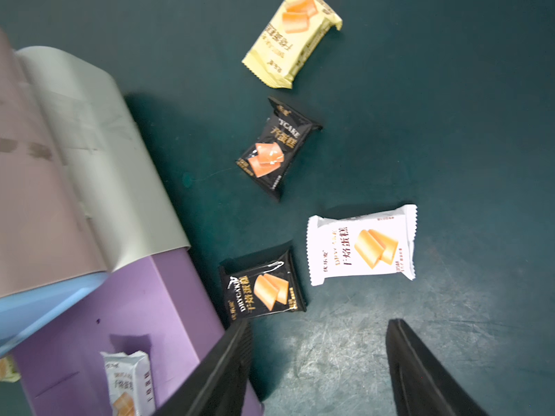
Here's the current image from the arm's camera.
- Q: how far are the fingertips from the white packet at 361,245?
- 10.6 cm
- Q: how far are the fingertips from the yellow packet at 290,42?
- 21.1 cm
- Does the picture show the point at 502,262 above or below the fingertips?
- above
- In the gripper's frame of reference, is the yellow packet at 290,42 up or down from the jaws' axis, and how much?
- 11.6 cm up
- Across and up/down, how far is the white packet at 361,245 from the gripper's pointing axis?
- 3.8 cm right and 2.4 cm down
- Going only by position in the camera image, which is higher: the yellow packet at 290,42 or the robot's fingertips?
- the yellow packet at 290,42
